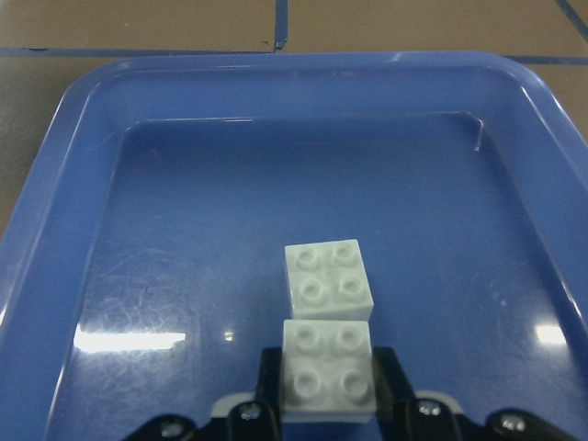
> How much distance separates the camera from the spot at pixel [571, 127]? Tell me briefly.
21.4 centimetres.
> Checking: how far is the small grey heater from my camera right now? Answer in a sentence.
I'd need a view that shows the small grey heater, and this one doesn't.
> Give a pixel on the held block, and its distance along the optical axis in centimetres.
[327, 367], 15.0 centimetres
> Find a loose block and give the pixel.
[327, 278]
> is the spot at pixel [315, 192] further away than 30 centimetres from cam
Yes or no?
no
